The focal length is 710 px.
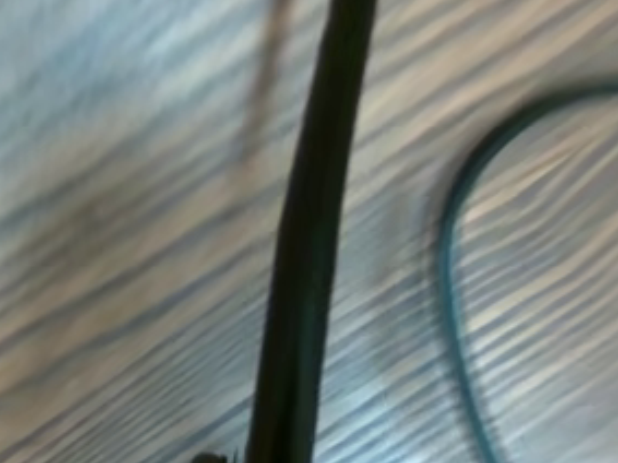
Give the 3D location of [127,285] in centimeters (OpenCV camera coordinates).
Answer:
(-3.9, 1.1, 14.9)

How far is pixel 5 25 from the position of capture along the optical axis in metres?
0.137

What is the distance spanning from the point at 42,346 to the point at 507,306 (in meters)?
0.104

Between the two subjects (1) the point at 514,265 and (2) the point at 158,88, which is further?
(1) the point at 514,265

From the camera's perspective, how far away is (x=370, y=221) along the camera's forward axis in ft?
0.519

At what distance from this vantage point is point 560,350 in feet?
0.564

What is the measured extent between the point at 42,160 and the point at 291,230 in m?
0.054

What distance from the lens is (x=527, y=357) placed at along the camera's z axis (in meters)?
0.170

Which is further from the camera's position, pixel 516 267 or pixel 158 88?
pixel 516 267

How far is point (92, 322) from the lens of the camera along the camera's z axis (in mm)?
148

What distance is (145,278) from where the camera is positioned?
0.489ft

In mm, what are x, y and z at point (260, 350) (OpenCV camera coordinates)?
(-11, 26, 155)

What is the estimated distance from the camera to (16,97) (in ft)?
0.457

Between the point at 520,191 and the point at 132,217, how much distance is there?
0.285 ft

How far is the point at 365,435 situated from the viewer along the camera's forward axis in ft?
0.538

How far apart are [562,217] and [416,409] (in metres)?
0.055

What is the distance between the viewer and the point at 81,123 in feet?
0.468

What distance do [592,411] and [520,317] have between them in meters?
0.031

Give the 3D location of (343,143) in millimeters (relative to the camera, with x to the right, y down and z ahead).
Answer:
(7, -19, 154)

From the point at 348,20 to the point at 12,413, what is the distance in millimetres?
110
